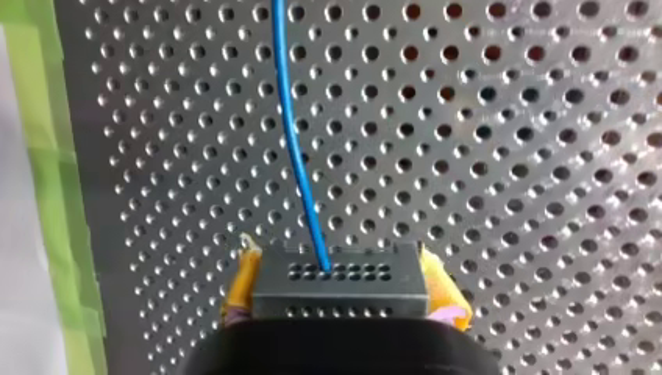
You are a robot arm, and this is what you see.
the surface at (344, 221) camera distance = 28.7 cm
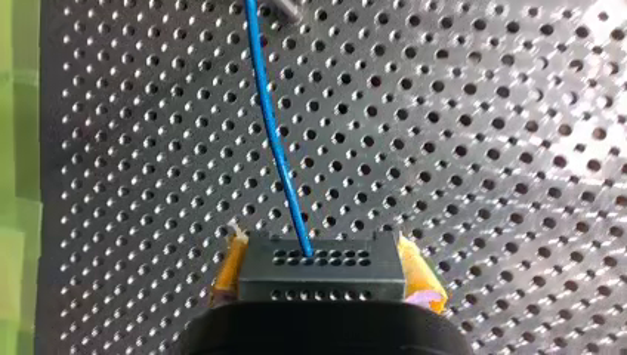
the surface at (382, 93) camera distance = 29.6 cm
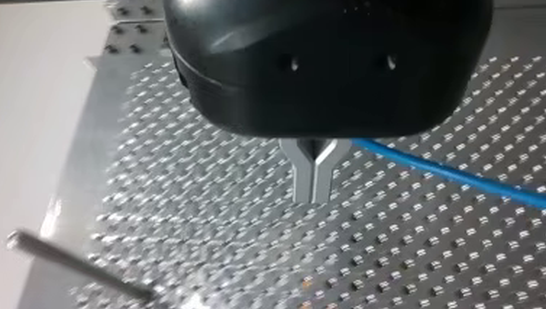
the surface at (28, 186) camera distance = 47.5 cm
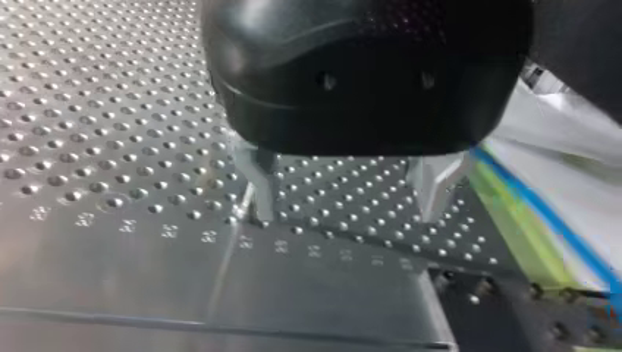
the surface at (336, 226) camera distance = 27.9 cm
